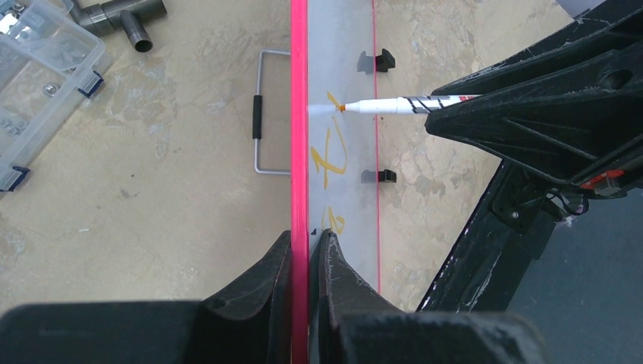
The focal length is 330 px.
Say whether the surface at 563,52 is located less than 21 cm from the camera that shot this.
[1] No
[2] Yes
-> 2
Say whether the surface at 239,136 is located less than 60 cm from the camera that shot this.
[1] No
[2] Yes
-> 2
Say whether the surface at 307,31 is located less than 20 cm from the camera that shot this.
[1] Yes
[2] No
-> 1
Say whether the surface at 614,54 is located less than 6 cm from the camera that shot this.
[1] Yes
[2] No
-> 2
